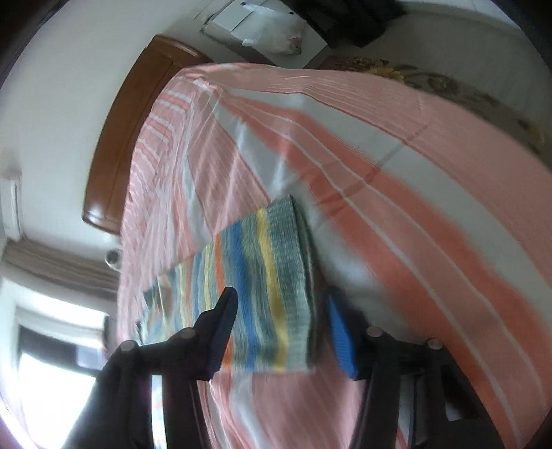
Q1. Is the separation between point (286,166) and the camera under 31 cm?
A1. Yep

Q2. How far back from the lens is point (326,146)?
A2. Roughly 14 cm from the viewpoint.

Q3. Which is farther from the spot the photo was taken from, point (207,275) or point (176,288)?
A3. Point (176,288) is further.

